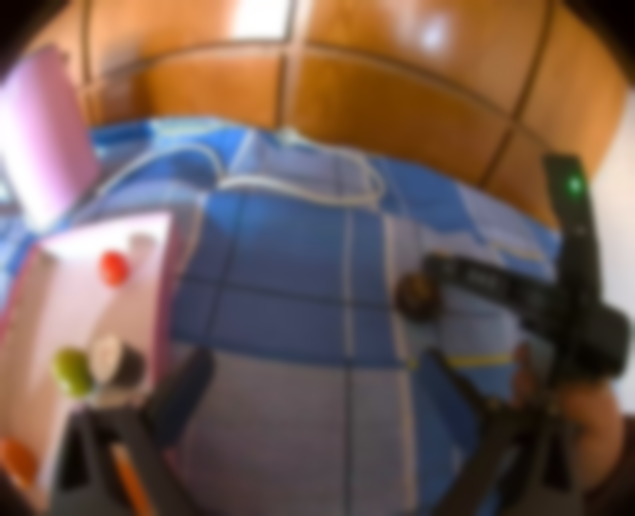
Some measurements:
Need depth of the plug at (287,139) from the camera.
The plug at (287,139) sits about 32cm away.
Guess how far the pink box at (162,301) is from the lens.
Around 13cm.
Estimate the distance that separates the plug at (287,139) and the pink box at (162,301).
29cm or so.
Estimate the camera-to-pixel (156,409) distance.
6cm or so.
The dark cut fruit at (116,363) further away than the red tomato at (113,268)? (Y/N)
N.
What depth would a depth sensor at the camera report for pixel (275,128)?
That's 32cm.
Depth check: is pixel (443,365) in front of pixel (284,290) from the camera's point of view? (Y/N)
Y.
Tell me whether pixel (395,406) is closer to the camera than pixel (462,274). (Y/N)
N.
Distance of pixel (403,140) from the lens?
Looks like 33cm.
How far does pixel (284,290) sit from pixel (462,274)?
Just about 12cm.
